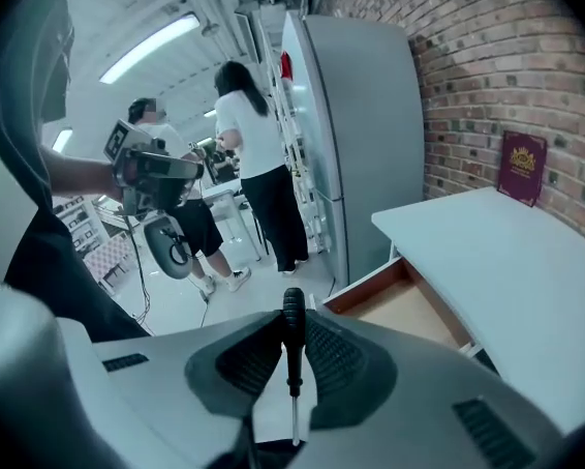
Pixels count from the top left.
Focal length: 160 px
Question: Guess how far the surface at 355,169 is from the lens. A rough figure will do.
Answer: The surface at 355,169 sits about 24 inches away.

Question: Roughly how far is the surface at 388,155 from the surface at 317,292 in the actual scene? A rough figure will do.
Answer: Around 38 inches, point to point.

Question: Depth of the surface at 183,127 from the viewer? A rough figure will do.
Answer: The camera is 121 inches from the surface at 183,127.

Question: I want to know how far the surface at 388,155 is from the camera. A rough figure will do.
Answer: It's about 23 inches away.

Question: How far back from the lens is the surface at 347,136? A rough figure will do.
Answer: Depth: 21 inches.

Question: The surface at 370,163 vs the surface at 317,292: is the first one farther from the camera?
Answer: no

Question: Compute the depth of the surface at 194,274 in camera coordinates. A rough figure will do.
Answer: It's about 47 inches away.

